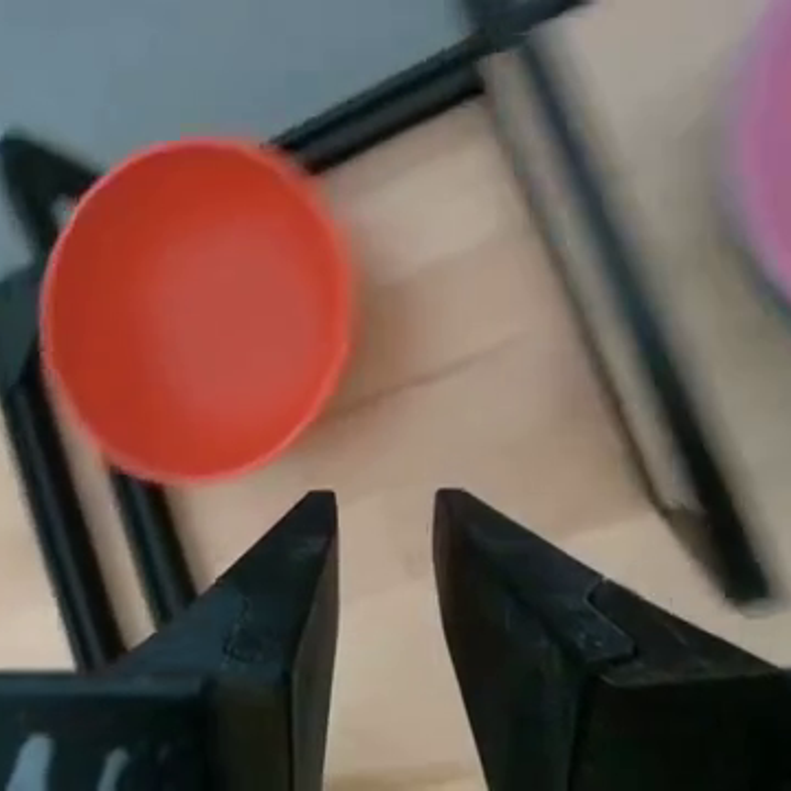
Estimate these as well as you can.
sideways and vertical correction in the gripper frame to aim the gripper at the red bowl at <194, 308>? 8.0 cm to the left, 2.6 cm down
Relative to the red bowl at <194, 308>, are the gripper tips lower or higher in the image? lower
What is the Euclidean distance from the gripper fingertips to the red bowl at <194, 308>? 28.4 cm
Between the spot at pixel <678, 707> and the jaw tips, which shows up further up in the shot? the jaw tips
